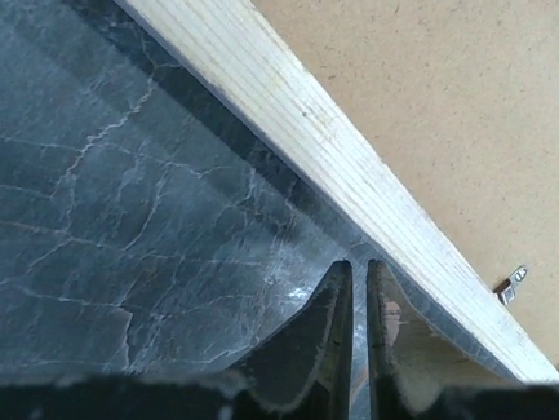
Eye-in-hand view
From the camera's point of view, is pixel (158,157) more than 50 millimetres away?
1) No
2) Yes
2) Yes
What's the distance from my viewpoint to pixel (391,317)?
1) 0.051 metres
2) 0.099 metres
2) 0.099 metres
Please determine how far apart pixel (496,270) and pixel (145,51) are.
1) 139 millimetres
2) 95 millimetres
1) 139 millimetres
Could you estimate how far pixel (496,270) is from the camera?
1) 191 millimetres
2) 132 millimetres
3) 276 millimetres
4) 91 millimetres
1) 191 millimetres
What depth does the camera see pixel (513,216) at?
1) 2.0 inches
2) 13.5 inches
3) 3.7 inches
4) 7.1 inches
4) 7.1 inches
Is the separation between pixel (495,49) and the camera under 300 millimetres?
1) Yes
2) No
1) Yes
